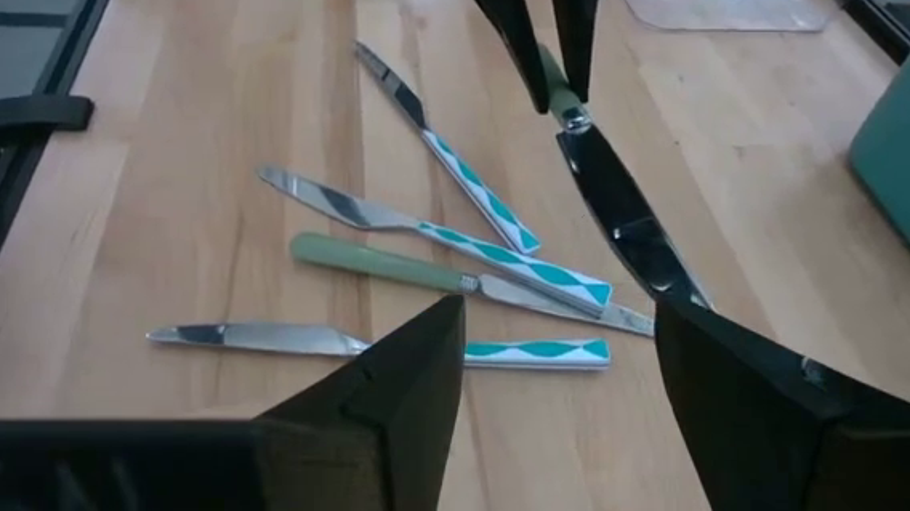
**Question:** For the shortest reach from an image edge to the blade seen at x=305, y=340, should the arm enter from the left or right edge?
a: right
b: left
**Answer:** b

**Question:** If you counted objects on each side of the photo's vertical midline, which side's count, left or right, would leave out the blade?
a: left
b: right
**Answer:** b

